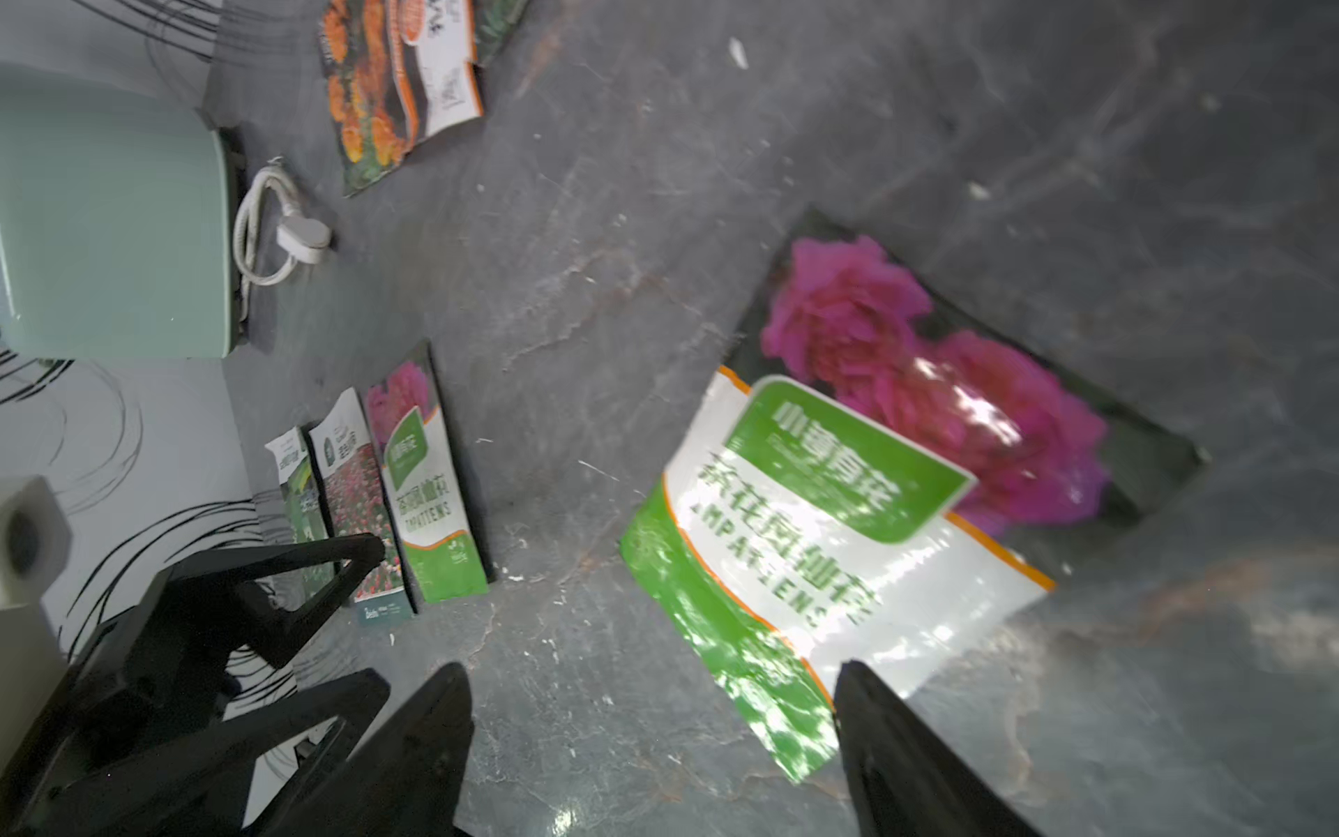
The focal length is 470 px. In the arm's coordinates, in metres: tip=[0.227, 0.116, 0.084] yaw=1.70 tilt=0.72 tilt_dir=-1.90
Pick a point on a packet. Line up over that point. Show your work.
Packet: pixel (833, 507)
Where the gripper would land: (801, 552)
Error right in the picture ≈ 0.009 m
Error up in the picture ≈ 0.017 m
Picture right, in the arm's axes = (cos(yaw), sin(yaw)) = (cos(1.70), sin(1.70)) = (-0.129, 0.992)
Picture up, in the arm's axes = (-sin(yaw), cos(yaw)) = (-0.992, -0.129)
Move = error right × picture right + error up × picture up = 0.009 × (-0.129, 0.992) + 0.017 × (-0.992, -0.129) = (-0.018, 0.007) m
New position = tip + move = (0.227, 0.116) + (-0.018, 0.007) = (0.209, 0.123) m
Length of the move = √((-0.018)² + 0.007²) = 0.019 m
Lined up before the move (within 0.02 m)? 0.019 < 0.02, so yes
